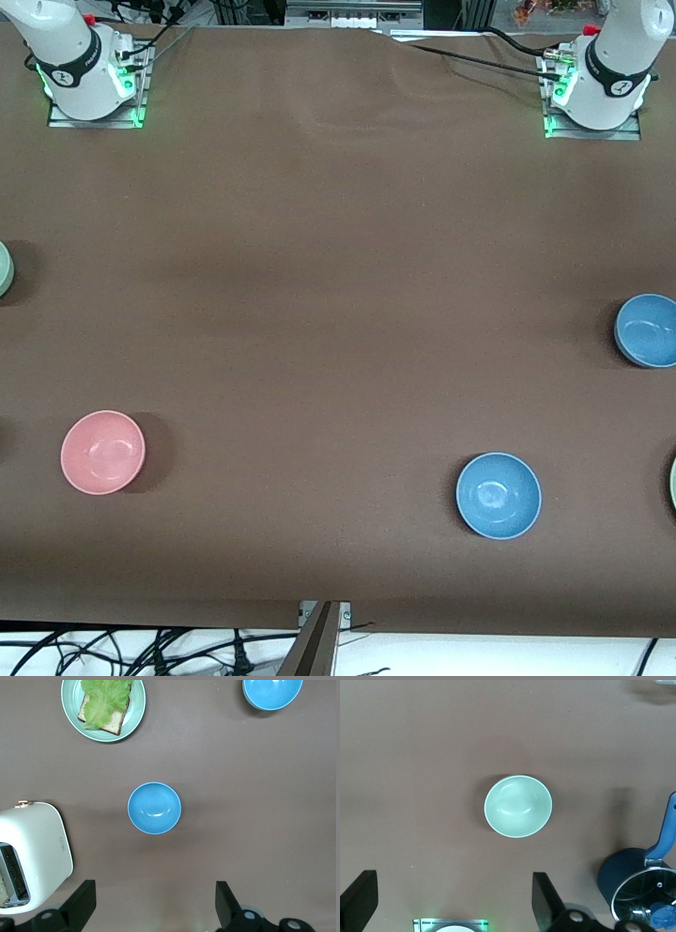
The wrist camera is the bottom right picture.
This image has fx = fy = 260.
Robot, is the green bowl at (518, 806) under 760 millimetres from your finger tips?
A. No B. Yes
B
